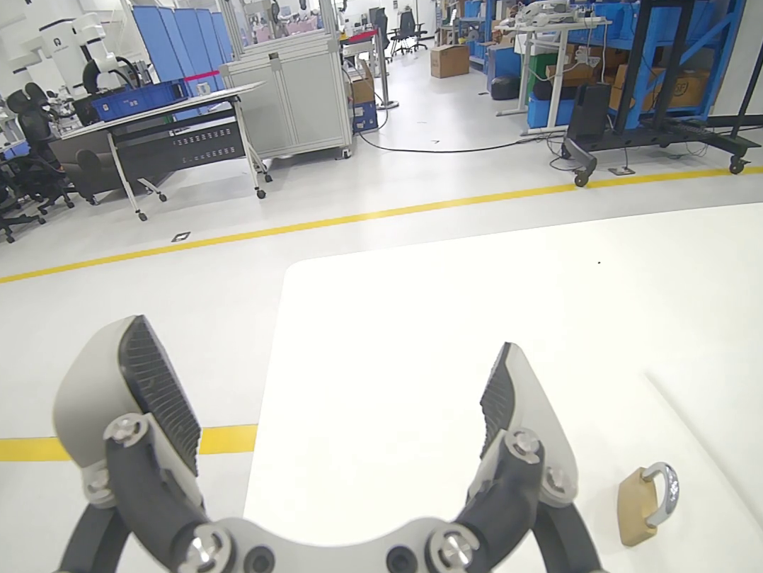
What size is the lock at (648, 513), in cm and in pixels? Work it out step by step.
Physical span ≈ 4.6 cm
Edges: (648, 467), (648, 539)
Span in pixels = 539 - 467 = 72 px
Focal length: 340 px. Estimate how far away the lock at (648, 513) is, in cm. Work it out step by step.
Depth = focal length * physical span / span in pixels = 340 * 4.6 / 72 = 21.7 cm
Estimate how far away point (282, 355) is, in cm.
38.9
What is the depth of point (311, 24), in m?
2.375
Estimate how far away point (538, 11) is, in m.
2.162
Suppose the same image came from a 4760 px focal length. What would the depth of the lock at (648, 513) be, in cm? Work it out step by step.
Depth = focal length * physical span / span in pixels = 4760 * 4.6 / 72 = 304.1 cm
